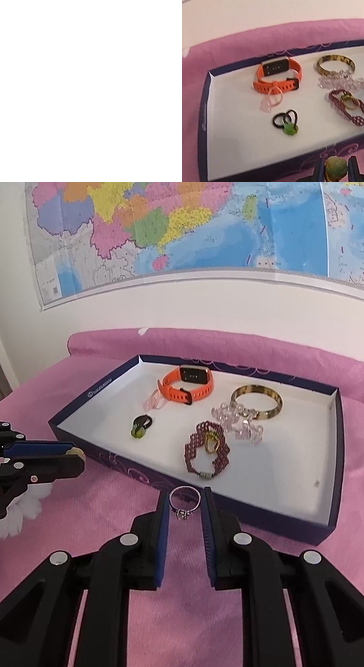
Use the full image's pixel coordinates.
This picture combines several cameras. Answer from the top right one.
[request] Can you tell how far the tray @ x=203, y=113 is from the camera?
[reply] 21.4 cm
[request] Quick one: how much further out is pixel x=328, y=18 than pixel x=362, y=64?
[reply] 7.8 cm
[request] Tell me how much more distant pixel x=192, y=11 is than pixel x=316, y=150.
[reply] 17.4 cm
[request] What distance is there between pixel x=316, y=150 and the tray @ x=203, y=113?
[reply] 14.1 cm
